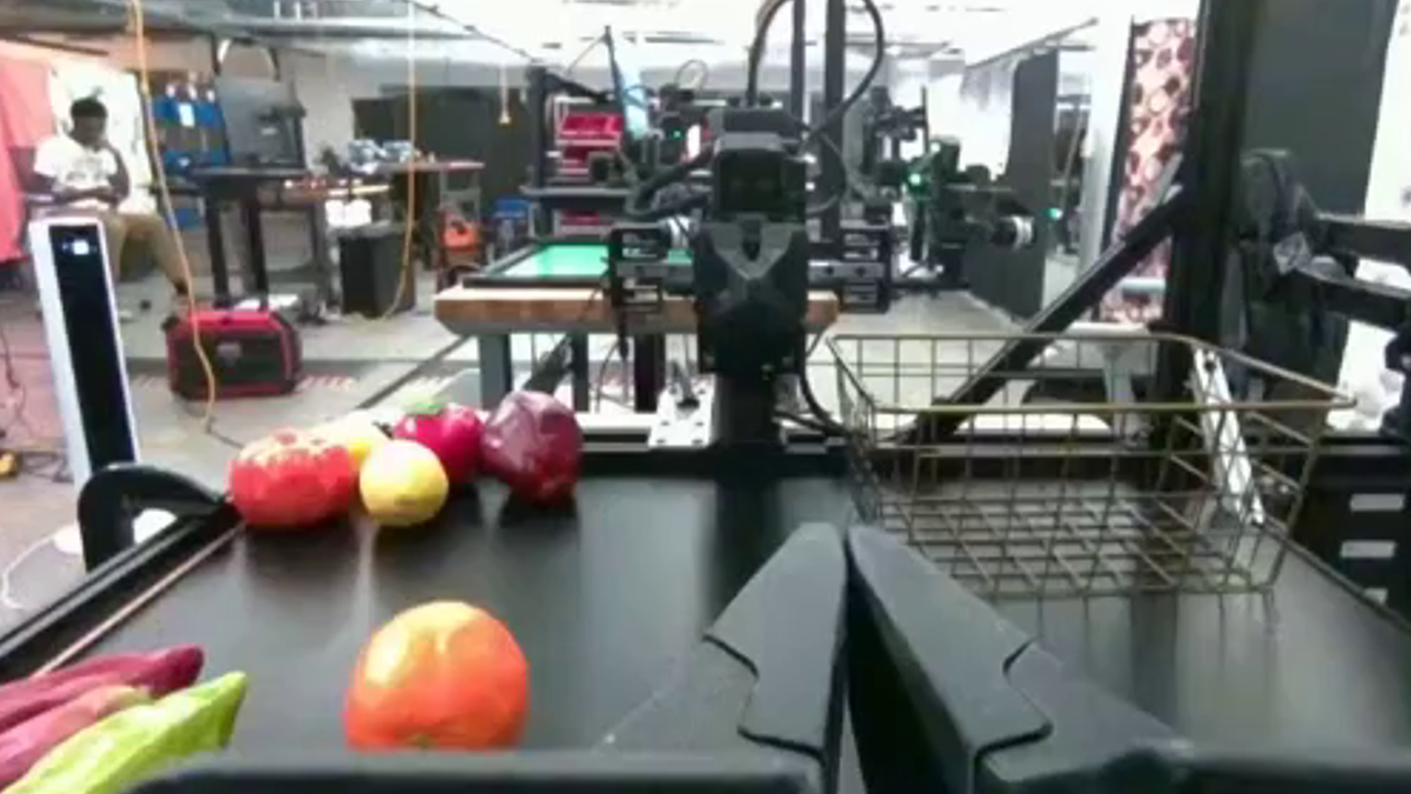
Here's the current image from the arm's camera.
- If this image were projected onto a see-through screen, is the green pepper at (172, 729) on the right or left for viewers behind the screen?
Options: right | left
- right
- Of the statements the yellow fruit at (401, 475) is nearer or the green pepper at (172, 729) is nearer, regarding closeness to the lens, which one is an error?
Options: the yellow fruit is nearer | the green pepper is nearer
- the yellow fruit is nearer
